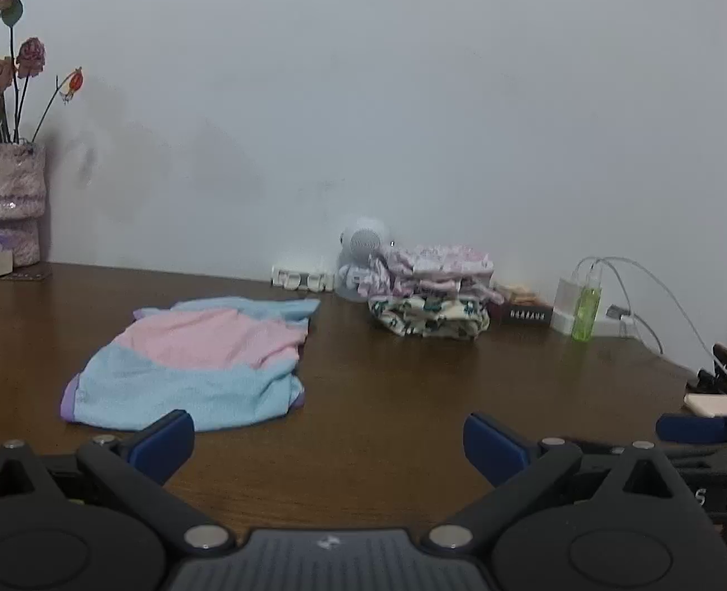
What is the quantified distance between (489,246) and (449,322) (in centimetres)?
27.7

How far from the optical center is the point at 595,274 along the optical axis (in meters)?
0.735

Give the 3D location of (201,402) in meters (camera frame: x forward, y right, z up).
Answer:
(0.279, -0.117, -0.078)

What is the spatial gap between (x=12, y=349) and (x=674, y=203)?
1.171m

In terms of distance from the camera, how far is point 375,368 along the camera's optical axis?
1.359 feet

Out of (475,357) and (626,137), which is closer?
(475,357)

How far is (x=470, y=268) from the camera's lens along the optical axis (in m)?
0.502

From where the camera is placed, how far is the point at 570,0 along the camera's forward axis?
625 millimetres

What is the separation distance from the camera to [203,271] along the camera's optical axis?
2.328ft

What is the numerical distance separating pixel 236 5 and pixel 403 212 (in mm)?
498

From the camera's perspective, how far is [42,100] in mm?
597

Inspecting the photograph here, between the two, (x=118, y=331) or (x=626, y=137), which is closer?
(x=118, y=331)

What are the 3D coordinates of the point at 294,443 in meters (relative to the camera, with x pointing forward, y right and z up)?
(0.268, -0.046, -0.101)

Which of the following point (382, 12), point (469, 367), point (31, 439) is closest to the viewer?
point (31, 439)

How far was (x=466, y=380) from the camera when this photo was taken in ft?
1.366

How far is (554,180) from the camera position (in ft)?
2.339

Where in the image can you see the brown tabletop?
(385, 387)

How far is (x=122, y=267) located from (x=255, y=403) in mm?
567
